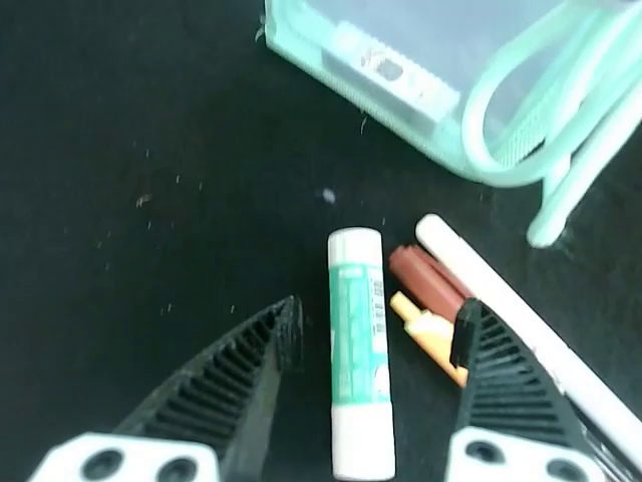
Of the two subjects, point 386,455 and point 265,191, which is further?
point 265,191

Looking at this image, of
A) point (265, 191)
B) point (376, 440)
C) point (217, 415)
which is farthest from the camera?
point (265, 191)

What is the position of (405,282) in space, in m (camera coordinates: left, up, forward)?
(-0.034, -0.020, 0.179)

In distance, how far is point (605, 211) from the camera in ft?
0.702

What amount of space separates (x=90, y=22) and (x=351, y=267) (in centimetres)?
17.9

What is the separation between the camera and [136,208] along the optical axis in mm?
190

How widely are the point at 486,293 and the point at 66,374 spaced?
0.515 ft

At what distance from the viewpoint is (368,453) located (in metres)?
0.140

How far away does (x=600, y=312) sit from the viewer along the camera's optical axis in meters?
0.194

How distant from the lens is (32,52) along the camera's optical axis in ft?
0.695

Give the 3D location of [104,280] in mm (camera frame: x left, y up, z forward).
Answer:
(83, -18, 177)

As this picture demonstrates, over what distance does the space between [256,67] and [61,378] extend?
0.158 meters

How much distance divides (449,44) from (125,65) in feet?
0.526

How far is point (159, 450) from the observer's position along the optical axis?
74 millimetres

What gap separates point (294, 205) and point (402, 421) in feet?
0.315

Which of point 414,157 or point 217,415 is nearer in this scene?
point 217,415

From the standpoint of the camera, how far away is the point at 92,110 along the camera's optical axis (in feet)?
0.670

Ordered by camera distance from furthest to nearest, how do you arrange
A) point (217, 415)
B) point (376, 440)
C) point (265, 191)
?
point (265, 191), point (376, 440), point (217, 415)

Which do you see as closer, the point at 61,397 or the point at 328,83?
the point at 61,397

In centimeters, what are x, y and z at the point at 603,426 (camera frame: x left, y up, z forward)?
(-10.4, -7.1, 16.6)

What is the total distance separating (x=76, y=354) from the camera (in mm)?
166

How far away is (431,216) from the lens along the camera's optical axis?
19.0cm
